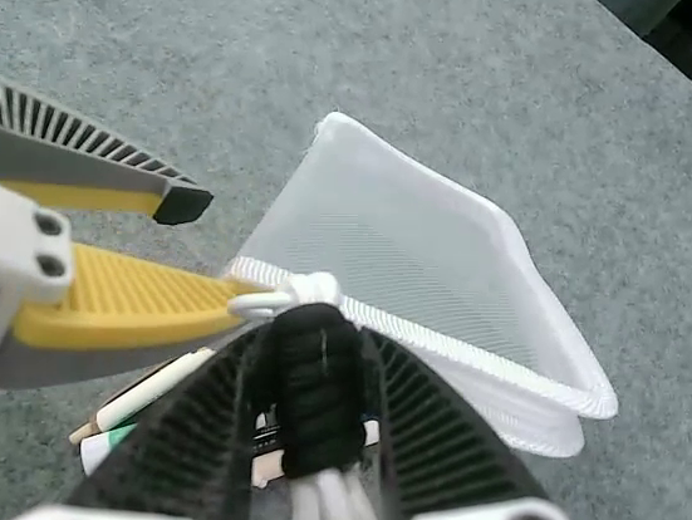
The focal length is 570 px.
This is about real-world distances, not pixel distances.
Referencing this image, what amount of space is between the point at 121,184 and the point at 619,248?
0.304m

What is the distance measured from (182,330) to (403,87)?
28.4 centimetres

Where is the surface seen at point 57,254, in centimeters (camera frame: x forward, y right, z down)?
(11.1, -5.6, -0.1)

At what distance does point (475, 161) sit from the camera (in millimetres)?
362

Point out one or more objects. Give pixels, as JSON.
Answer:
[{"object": "white mesh pouch", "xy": [407, 263]}, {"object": "stationery", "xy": [147, 391]}]

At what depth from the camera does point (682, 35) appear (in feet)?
4.341

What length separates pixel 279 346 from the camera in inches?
5.01

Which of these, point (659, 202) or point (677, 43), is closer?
point (659, 202)

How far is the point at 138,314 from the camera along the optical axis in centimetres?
12.3

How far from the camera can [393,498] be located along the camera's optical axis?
0.086 m

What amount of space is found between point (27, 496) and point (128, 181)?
0.171 metres

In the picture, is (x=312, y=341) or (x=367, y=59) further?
(x=367, y=59)

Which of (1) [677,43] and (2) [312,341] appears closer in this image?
(2) [312,341]

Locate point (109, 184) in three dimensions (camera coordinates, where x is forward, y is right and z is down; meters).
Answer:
(0.164, -0.068, -0.022)

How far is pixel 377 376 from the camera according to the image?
0.117 m

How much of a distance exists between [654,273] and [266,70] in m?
0.272

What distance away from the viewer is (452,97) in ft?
1.240

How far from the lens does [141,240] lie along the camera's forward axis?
303 millimetres
